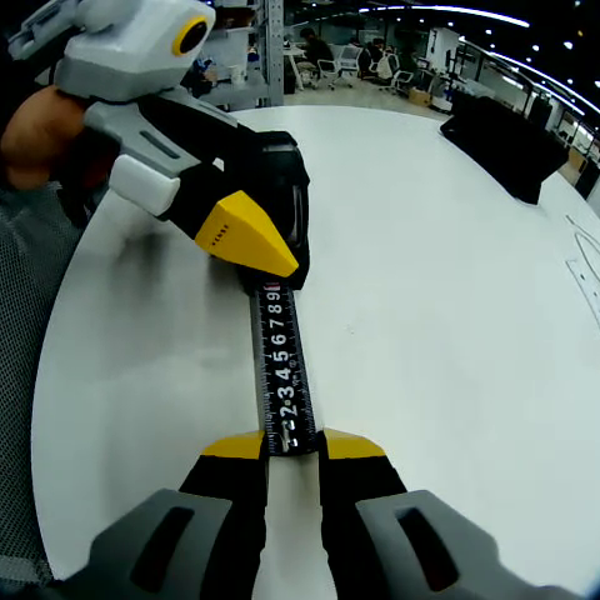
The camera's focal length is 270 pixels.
the tape measure at [284, 396] width estimate: 2cm
